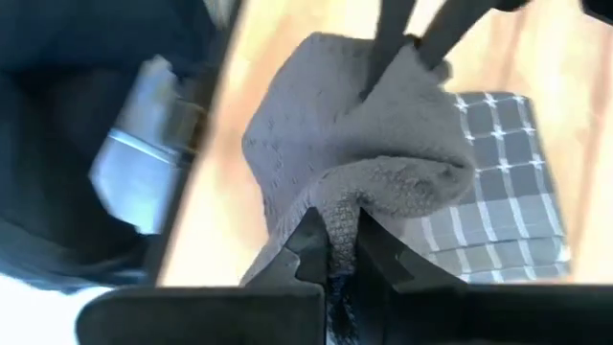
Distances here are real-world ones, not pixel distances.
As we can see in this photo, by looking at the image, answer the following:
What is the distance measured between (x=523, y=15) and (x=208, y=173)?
399mm

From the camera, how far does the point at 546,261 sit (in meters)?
0.32

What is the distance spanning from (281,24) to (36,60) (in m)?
0.48

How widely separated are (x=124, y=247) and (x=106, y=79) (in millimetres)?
334

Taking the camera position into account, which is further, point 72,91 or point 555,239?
point 72,91

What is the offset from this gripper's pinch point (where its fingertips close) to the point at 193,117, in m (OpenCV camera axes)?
(-0.115, -0.070, 0.175)

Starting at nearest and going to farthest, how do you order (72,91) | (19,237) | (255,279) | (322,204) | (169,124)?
1. (255,279)
2. (322,204)
3. (169,124)
4. (19,237)
5. (72,91)

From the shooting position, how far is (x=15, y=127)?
48.9cm

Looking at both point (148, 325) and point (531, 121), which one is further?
point (531, 121)

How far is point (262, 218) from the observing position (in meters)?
0.32

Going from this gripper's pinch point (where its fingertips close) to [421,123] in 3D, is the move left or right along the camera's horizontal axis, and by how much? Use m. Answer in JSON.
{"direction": "right", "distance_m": 0.030}

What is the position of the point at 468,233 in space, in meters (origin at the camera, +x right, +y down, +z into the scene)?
(0.168, 0.062, 0.322)

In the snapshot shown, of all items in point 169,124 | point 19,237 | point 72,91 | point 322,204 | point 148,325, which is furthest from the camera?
point 72,91

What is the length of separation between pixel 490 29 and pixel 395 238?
1.241 feet

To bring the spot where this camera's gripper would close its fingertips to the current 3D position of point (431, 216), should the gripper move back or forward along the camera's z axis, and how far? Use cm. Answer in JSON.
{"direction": "forward", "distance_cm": 21.4}

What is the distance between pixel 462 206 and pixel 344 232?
0.28 meters

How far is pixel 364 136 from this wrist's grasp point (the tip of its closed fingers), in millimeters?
35

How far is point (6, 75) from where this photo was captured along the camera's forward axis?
1.682 feet

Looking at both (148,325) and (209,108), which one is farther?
(209,108)

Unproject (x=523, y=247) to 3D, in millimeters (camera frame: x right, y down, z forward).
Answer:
(225, 77, 320)

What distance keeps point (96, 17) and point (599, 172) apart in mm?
766

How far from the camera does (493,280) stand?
0.32 m

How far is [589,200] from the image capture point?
0.33 m

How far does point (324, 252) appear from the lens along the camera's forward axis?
71 millimetres

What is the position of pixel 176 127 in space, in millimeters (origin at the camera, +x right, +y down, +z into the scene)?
(-119, -42, 282)

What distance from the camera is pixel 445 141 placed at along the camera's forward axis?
0.11m

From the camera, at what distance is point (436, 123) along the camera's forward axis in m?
0.11
